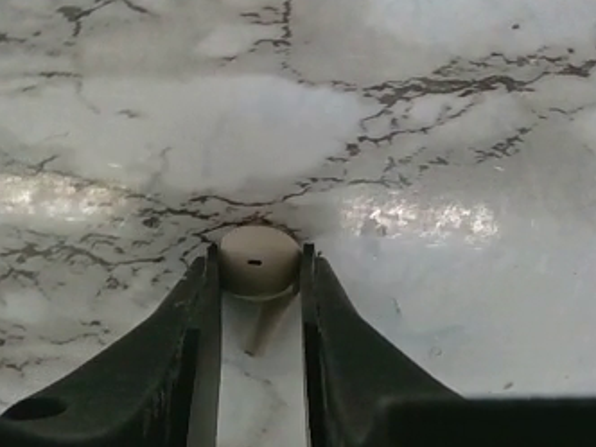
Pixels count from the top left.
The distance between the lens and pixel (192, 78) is 139 mm.
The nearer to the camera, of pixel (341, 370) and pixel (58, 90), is pixel (341, 370).
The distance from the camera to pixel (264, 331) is 161 mm.
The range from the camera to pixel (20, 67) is 135 mm.
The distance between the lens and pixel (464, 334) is 165 mm.
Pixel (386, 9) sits 137 mm from the camera.
